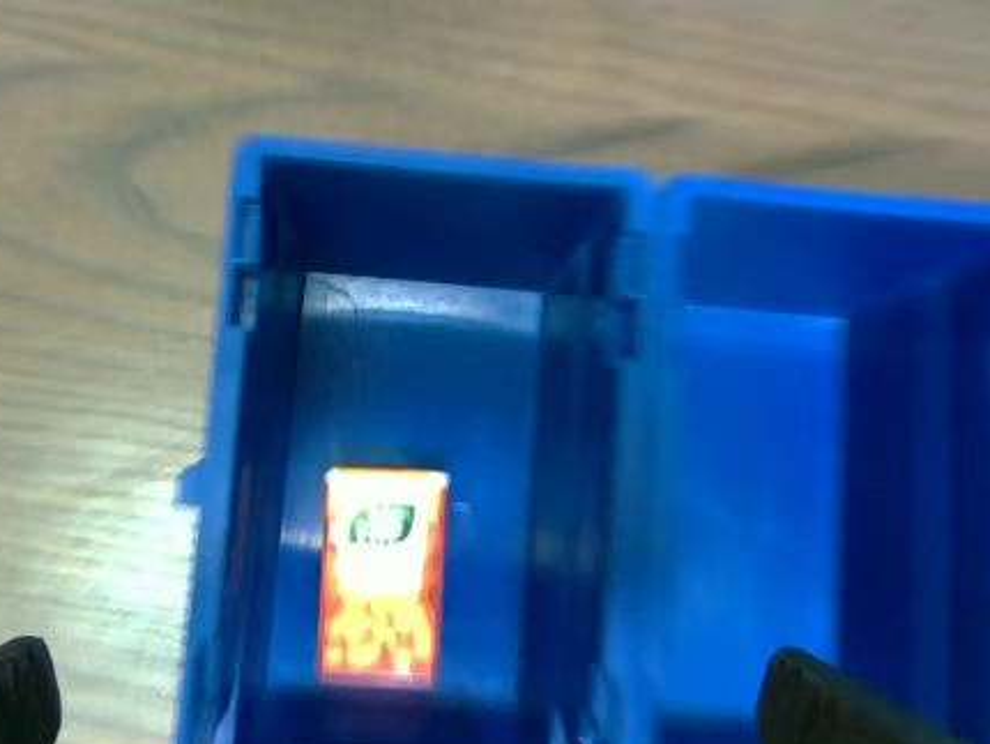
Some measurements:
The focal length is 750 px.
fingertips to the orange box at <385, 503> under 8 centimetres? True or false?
false
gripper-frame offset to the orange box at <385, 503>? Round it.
left: 1 centimetre; down: 4 centimetres; forward: 10 centimetres
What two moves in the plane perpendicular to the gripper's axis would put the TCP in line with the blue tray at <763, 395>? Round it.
right: 12 centimetres; down: 3 centimetres
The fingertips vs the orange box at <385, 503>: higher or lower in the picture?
lower
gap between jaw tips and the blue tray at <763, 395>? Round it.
21 centimetres
